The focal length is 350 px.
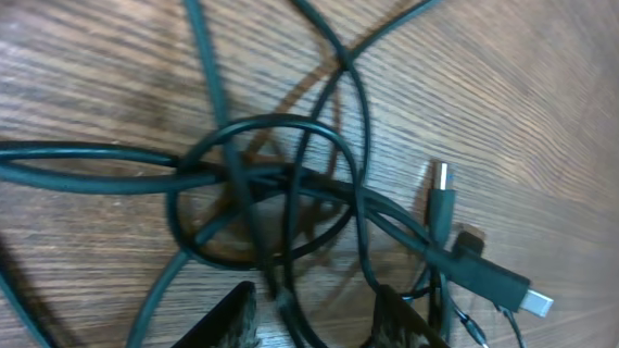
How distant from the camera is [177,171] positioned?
0.10 metres

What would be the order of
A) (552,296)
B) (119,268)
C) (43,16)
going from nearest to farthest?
(43,16) < (119,268) < (552,296)

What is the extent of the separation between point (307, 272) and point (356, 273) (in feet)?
0.09

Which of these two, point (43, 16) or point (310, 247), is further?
point (310, 247)

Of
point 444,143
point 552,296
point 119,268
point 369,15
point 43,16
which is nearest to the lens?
point 43,16

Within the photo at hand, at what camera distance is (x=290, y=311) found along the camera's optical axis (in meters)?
0.14

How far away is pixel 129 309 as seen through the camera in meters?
0.10

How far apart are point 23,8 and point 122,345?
0.302 ft

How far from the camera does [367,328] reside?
171 mm

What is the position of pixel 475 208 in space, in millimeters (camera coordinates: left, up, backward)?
(-95, -20, -199)

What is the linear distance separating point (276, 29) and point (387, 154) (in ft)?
0.23

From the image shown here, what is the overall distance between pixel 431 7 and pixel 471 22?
2.9cm

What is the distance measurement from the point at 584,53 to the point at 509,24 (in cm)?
10.1

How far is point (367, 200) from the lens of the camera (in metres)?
0.14

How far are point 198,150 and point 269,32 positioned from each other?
42 millimetres

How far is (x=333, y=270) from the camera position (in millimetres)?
148

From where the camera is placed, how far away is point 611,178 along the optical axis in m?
0.33

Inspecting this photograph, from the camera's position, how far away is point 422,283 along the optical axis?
0.600 ft

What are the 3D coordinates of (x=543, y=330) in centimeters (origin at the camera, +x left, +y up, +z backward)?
(-22.1, -14.7, -32.2)

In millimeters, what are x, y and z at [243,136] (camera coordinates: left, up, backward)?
(21, 12, -112)

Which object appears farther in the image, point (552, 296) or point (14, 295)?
point (552, 296)

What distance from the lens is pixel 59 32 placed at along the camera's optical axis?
0.267 ft

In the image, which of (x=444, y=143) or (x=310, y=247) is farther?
(x=444, y=143)
